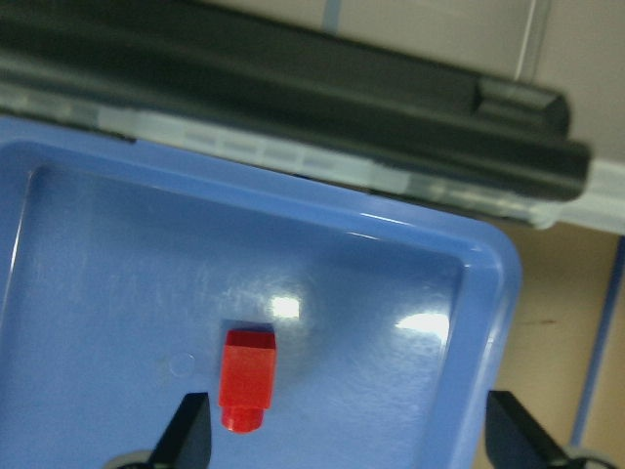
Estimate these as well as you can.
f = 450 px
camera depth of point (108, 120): 11.9 cm
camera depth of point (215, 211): 28.6 cm
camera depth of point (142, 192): 27.9 cm
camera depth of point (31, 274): 27.4 cm
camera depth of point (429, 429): 31.5 cm
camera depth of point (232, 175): 25.6 cm
